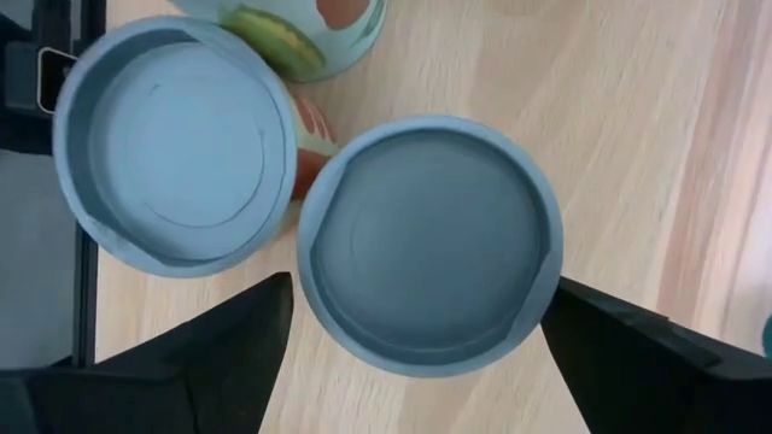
Which way, rightward or leftward in the camera's view, must the neighbour at (179, 142) be slid to knock into the bluish-grey can at (430, 245)?
A: leftward
B: rightward
Answer:
B
Assuming grippers parked at each side edge of the image and the closer one picks things up, will the right gripper pick up the neighbour at (179, 142)?
A: yes
B: no
Answer:
B
